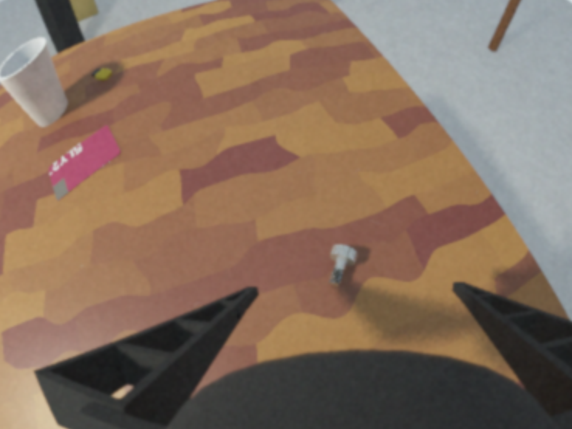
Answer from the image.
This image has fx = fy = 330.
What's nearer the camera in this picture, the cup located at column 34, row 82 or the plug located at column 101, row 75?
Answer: cup
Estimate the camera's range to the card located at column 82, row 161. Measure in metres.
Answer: 0.303
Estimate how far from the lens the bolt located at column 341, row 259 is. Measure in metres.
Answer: 0.233
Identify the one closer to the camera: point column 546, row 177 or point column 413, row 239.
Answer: point column 413, row 239
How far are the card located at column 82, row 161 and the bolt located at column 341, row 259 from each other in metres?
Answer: 0.280
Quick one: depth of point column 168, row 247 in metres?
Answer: 0.258
